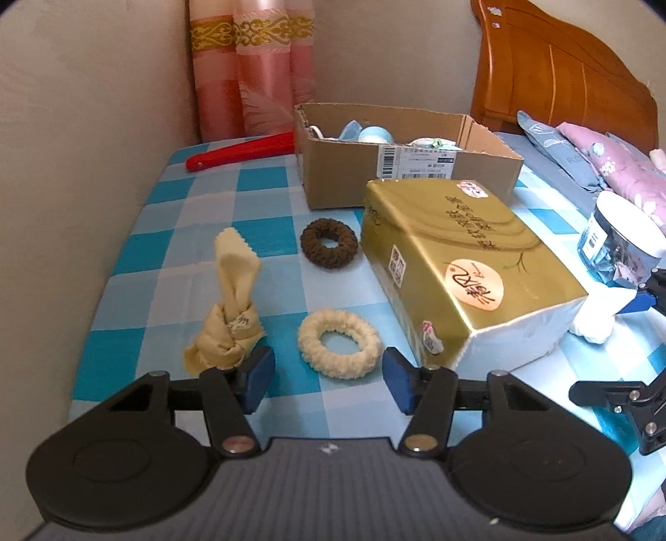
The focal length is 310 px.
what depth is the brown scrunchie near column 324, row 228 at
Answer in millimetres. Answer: 239
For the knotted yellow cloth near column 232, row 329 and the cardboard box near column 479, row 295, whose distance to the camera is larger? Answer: knotted yellow cloth
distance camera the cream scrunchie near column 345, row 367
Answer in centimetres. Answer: 15.7
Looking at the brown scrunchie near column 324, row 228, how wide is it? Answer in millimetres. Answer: 44
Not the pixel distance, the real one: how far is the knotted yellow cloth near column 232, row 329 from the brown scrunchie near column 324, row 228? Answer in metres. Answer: 0.115
